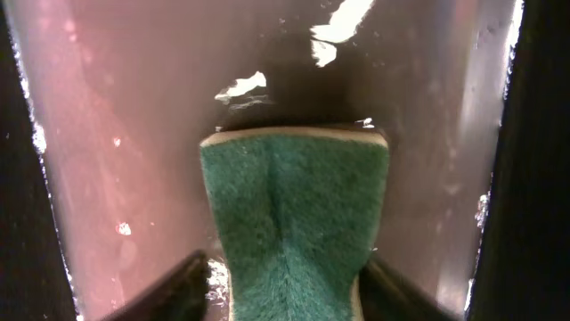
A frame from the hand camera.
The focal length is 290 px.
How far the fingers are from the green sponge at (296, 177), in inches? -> about 1.2 in
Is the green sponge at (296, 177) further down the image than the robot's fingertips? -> no
